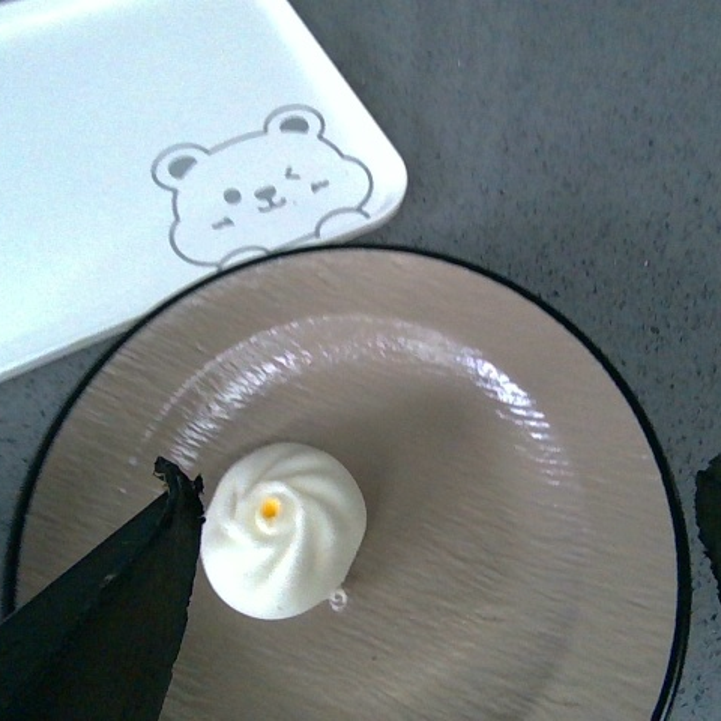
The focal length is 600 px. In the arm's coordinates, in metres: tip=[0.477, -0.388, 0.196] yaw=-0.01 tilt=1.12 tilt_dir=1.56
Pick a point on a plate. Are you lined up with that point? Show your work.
Plate: pixel (517, 585)
Where the gripper would land if it went straight down: (407, 628)
Gap right in the image ≈ 0.037 m
Gap up in the image ≈ 0.012 m
Image right, in the arm's axes = (cos(yaw), sin(yaw)) = (cos(-0.01), sin(-0.01)) = (1.000, -0.010)
Image up, in the arm's axes = (-sin(yaw), cos(yaw)) = (0.010, 1.000)
Move = gap right × image right + gap up × image up = 0.037 × (1.000, -0.010) + 0.012 × (0.010, 1.000) = (0.037, 0.012) m
Goal = tip + move = (0.477, -0.388) + (0.037, 0.012) = (0.514, -0.376) m
Length of the move = √(0.037² + 0.012²) = 0.039 m
Lined up (within 0.02 m)? 0.039 ≥ 0.02, so no
